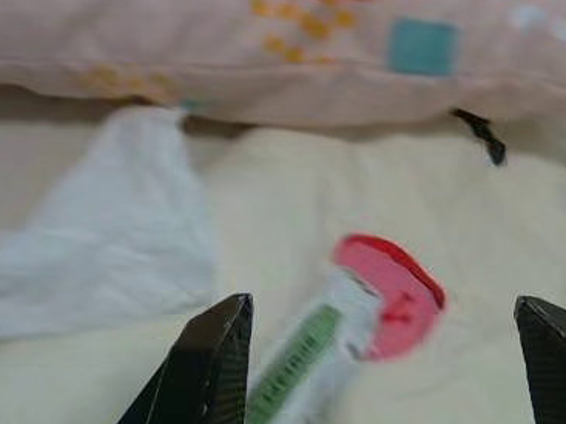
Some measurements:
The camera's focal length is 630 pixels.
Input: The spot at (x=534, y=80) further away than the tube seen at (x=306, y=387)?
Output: yes
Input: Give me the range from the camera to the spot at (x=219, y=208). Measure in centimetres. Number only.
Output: 32.2
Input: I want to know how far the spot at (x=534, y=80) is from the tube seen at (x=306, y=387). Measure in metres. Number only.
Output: 0.204
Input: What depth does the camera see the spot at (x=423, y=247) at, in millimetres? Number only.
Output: 355
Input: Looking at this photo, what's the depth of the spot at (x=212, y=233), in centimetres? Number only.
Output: 29.6
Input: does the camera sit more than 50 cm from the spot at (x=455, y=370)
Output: no
